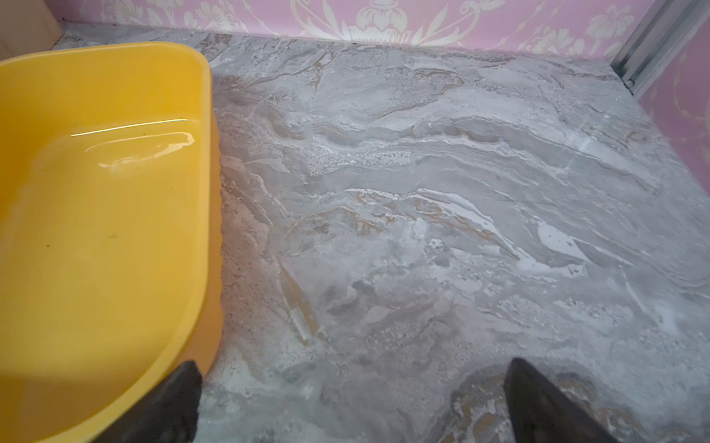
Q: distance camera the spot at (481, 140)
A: 28.2 cm
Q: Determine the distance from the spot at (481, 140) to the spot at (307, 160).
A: 15.8 cm
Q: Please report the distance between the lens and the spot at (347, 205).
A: 23.5 cm
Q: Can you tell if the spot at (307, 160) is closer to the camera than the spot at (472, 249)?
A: no
